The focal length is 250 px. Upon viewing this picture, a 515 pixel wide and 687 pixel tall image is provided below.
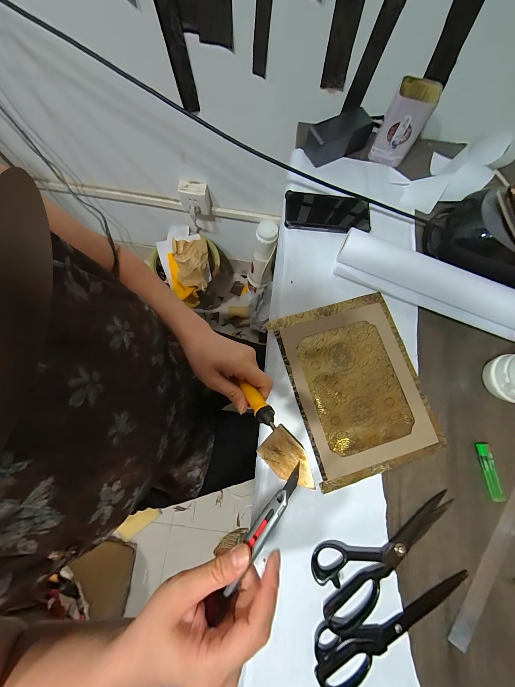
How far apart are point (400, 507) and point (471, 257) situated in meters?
0.44

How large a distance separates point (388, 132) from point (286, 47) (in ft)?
1.05

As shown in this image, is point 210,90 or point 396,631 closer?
point 396,631

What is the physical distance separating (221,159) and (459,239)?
621 millimetres

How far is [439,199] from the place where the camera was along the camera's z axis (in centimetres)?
49.7

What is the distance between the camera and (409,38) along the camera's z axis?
1.406ft

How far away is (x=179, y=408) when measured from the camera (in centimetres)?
37.2

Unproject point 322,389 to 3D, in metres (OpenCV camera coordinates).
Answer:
(0.109, 0.076, 0.415)

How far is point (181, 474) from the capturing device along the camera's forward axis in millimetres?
498

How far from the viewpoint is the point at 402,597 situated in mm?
352

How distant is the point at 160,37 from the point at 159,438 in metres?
0.71

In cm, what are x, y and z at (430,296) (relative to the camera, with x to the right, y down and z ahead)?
(32.0, -8.6, 45.9)

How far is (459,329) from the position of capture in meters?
0.45

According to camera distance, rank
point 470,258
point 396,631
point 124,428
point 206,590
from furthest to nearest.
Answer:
1. point 470,258
2. point 396,631
3. point 124,428
4. point 206,590

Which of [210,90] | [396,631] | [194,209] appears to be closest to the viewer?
[396,631]

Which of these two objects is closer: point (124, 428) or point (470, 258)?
point (124, 428)

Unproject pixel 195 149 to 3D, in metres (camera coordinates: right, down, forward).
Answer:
(-0.169, -0.532, 0.681)

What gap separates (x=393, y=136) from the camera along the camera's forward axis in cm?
47.8

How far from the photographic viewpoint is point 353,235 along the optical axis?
0.44 meters

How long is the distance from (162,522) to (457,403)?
108.4 centimetres

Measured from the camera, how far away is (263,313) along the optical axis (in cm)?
107.3

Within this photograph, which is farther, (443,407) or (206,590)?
(443,407)

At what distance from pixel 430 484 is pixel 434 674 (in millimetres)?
233
